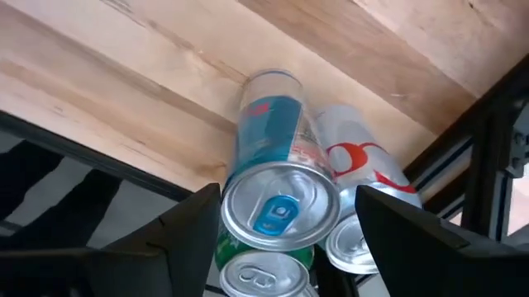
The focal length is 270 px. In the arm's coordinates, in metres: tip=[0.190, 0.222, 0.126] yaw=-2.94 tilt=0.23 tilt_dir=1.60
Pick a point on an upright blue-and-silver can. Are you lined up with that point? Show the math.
Upright blue-and-silver can: at (277, 209)
Spot straight below the gripper: (294, 177)
Error right in the image ≈ -0.006 m
Error up in the image ≈ -0.016 m
Image right, in the arm's axes = (cos(yaw), sin(yaw)) = (cos(-2.94), sin(-2.94)) = (-0.980, -0.200)
Image up, in the arm's axes = (-sin(yaw), cos(yaw)) = (0.200, -0.980)
Move = error right × image right + error up × image up = -0.006 × (-0.980, -0.200) + (-0.016) × (0.200, -0.980) = (0.003, 0.017) m
Target = tip + move = (0.190, 0.222) + (0.003, 0.017) = (0.193, 0.239) m
Distance to move = √(0.003² + 0.017²) = 0.017 m
Lined up (within 0.02 m)? 0.017 < 0.02, so yes
